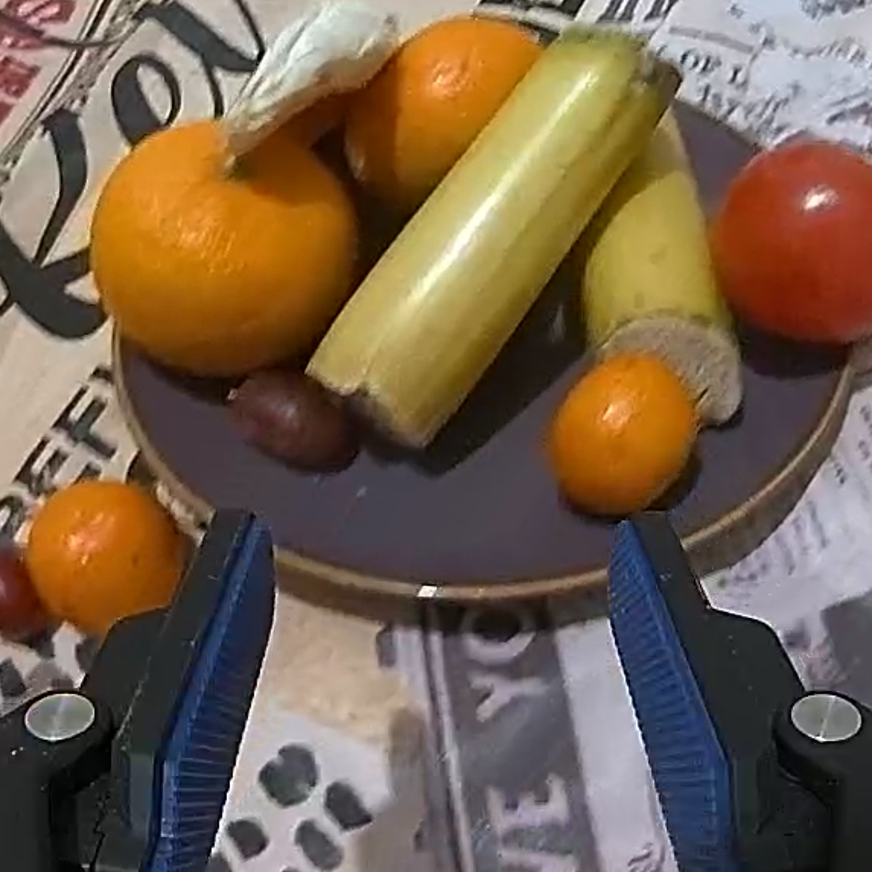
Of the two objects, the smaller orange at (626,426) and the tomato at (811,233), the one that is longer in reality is the tomato.
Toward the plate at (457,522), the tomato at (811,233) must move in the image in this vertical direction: down.
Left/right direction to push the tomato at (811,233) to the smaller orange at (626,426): left.
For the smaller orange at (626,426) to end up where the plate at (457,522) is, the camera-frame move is 1.3 inches to the left, 0.9 inches down and 0.7 inches forward.
